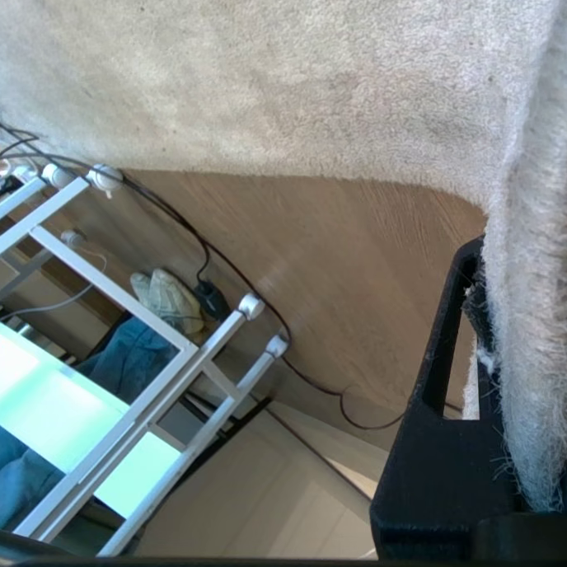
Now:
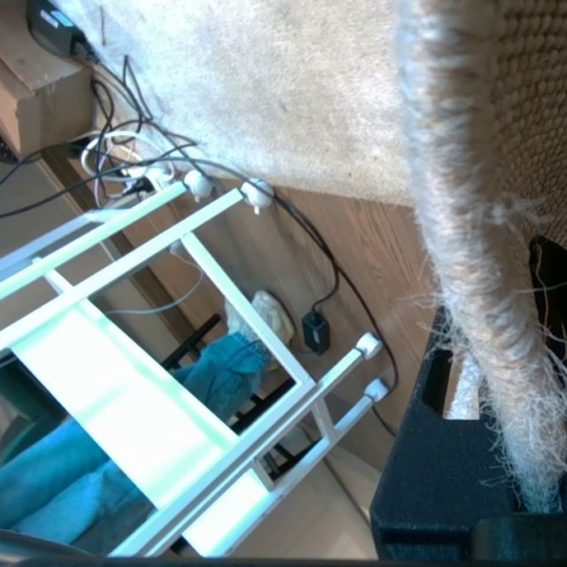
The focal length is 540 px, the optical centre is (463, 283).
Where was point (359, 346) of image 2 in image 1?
[241, 308]
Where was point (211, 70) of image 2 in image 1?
[15, 63]
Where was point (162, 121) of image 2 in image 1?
[3, 119]
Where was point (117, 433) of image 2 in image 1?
[31, 422]
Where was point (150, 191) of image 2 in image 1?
[22, 189]
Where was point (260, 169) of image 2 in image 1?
[98, 154]
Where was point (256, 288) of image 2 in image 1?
[153, 267]
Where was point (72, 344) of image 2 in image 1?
out of view
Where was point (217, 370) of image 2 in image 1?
[127, 349]
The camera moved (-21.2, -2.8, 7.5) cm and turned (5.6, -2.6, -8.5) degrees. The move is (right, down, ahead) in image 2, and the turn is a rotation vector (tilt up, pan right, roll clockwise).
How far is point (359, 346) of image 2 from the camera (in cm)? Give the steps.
Same point in image 1: (241, 308)
Lens distortion: small
Corrected for the turn = (241, 308) rotated by (-5.6, 2.6, 8.5) degrees = (263, 329)
Shift in x = 263 - 359 = -96 px
Pixels from centre = 263 - 463 = -200 px
Depth = (focal length × move right - pixels from centre × move ahead) / shift = (540 × (-21.2) - (-200) × 7.5) / (-96) = (-11448 - (-1500)) / (-96) = -9948 / (-96) = 103.6 cm
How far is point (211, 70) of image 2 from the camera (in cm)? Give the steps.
Same point in image 1: (15, 63)
Lens distortion: small
Corrected for the turn = (15, 63) rotated by (-5.6, 2.6, 8.5) degrees = (101, 72)
Shift in x = 101 - 211 = -110 px
Pixels from centre = 101 - 463 = -362 px
Depth = (focal length × move right - pixels from centre × move ahead) / shift = (540 × (-21.2) - (-362) × 7.5) / (-110) = (-11448 - (-2715)) / (-110) = -8733 / (-110) = 79.4 cm
